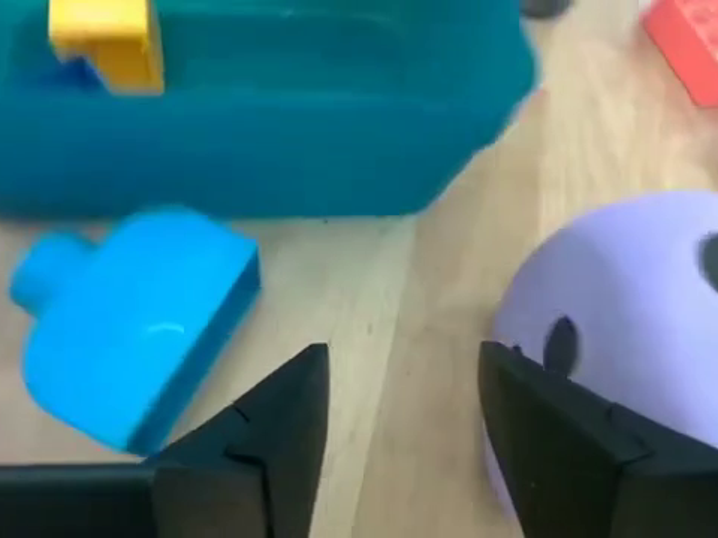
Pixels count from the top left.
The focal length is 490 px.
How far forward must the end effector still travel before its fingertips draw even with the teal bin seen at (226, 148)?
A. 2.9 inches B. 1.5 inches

B

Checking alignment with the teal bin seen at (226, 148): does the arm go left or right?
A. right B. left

B

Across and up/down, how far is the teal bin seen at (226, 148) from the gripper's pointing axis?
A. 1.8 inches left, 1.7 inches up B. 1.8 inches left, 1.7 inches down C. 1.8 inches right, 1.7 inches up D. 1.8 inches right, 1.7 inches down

A

